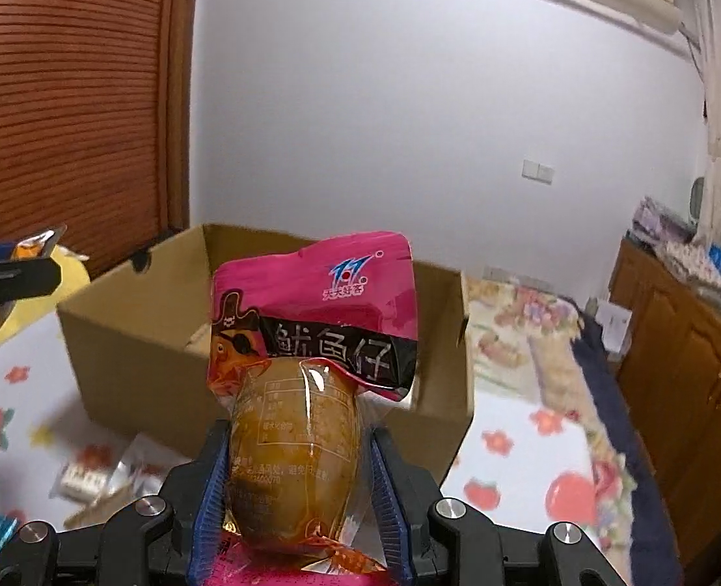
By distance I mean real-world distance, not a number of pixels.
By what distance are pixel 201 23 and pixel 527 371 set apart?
2.368 meters

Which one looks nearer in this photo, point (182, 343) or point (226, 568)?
point (226, 568)

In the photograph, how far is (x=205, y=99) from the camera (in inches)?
79.95

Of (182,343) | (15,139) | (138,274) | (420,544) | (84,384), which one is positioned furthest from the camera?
(15,139)

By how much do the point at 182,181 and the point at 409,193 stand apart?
4.199ft

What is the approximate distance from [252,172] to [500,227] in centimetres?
140.7

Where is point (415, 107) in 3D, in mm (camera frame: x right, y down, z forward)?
(305, -943, 1881)

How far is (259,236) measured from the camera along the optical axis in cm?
44.2

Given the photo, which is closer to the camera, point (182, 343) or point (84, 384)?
point (84, 384)

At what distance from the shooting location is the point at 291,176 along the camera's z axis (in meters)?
2.158

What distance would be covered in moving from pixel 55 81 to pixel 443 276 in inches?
38.68

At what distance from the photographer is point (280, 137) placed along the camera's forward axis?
2071mm

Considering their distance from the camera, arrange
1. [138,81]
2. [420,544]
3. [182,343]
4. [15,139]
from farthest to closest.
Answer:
[138,81] → [15,139] → [182,343] → [420,544]

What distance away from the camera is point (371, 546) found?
0.246 m

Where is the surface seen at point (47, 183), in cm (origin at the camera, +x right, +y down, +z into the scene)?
(-74.5, -29.3, 73.1)

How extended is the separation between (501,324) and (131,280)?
3.600 feet

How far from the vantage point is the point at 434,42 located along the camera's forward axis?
5.630ft

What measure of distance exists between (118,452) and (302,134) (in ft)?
6.672

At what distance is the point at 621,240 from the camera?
6.264 ft

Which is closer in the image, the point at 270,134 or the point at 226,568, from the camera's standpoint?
the point at 226,568

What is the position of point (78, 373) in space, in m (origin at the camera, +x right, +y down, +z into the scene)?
(-0.232, 0.064, 0.267)

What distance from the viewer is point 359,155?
2.043m

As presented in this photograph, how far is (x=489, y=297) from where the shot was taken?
4.318 ft
